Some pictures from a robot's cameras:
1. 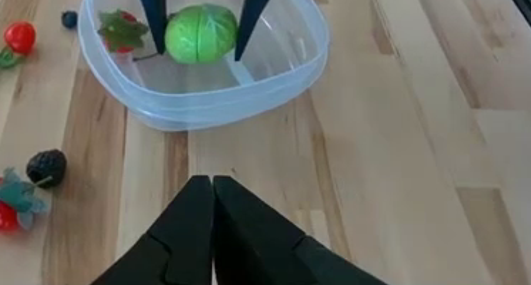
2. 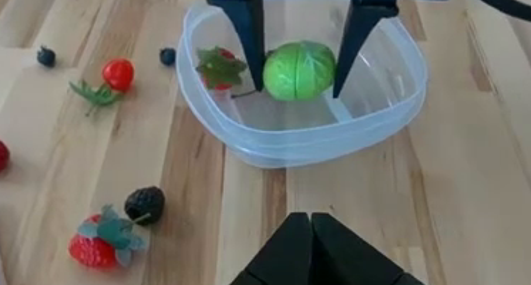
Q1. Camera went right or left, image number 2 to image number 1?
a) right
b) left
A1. a)

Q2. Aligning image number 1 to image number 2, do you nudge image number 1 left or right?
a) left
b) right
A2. b)

